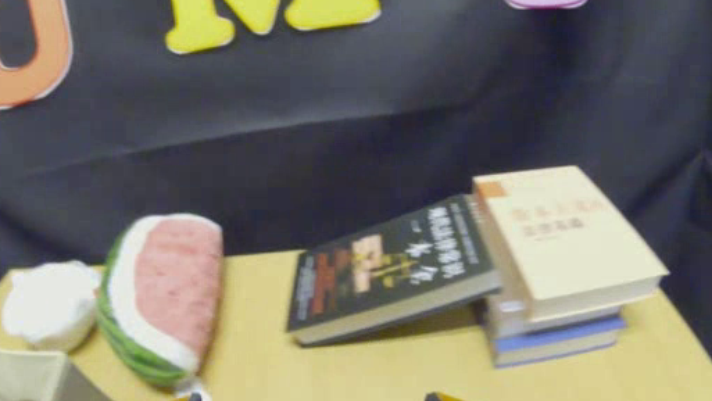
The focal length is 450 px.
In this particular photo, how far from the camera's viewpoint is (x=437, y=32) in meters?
0.68

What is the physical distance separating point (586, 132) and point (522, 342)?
54.0 centimetres

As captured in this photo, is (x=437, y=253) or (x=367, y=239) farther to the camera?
(x=367, y=239)

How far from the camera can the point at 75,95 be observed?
67.8 cm

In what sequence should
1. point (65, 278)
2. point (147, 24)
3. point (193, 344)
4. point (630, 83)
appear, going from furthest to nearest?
point (630, 83), point (147, 24), point (65, 278), point (193, 344)

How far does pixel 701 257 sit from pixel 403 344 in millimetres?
818

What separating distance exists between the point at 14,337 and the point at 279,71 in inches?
27.41

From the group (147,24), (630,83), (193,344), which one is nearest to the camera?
(193,344)

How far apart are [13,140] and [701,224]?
1512mm

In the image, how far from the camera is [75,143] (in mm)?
718

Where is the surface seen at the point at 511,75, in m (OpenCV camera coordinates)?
(0.274, -0.249, 0.722)

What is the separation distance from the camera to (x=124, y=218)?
0.80m

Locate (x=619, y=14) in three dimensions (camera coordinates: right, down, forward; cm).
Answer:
(50.3, -39.9, 66.2)

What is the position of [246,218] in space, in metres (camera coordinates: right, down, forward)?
(-0.204, 0.039, 0.820)

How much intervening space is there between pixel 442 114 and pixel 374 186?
19.2 centimetres

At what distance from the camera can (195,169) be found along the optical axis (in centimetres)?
76.6

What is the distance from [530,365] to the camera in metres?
0.46

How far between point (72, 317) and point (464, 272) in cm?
52.0

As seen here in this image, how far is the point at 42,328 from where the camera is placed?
1.556 feet

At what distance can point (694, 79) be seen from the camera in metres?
0.73

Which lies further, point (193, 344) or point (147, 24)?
point (147, 24)

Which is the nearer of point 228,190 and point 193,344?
point 193,344

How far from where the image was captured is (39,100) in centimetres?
67.1
